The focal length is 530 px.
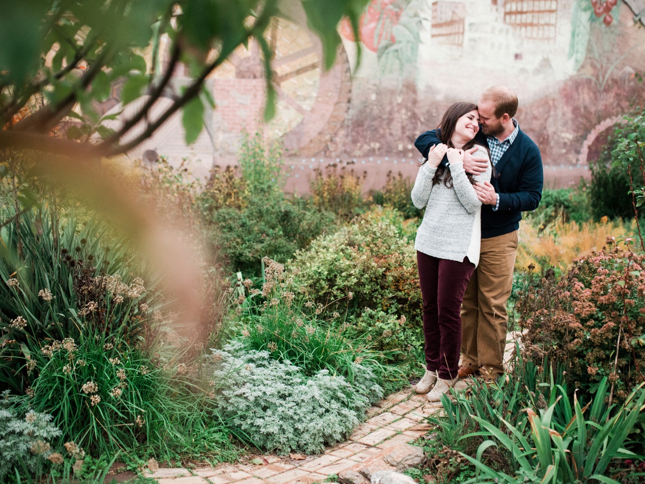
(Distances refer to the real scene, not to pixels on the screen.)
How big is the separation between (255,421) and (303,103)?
8986mm

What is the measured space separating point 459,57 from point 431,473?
431 inches

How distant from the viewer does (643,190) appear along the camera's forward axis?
2.81 meters

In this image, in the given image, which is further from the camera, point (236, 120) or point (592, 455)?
point (236, 120)

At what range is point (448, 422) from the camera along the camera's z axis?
305 centimetres

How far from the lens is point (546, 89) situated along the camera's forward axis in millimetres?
12344

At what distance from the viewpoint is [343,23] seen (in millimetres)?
601

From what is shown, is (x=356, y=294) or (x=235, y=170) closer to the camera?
(x=356, y=294)

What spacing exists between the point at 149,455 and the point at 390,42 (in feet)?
34.7

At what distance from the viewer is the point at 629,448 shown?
2.64 metres

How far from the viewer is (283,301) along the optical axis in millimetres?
4190

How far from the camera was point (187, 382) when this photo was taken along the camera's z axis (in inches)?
124

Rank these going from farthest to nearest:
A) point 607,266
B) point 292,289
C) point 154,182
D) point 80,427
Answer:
point 154,182 > point 292,289 > point 607,266 > point 80,427

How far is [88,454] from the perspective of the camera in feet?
9.06

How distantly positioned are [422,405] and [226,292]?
5.34ft

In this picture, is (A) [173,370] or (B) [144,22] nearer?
(B) [144,22]

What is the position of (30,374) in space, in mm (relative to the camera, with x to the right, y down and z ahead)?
(-1580, 719, 2910)

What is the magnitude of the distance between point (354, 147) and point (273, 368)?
866cm

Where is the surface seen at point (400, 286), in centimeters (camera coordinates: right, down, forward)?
(71, 41, 485)

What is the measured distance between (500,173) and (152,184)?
492 centimetres

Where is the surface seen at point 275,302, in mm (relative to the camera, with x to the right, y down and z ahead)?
(-323, 418, 3663)

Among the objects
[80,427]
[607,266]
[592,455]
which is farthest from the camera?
[607,266]

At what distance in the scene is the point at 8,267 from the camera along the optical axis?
330 cm
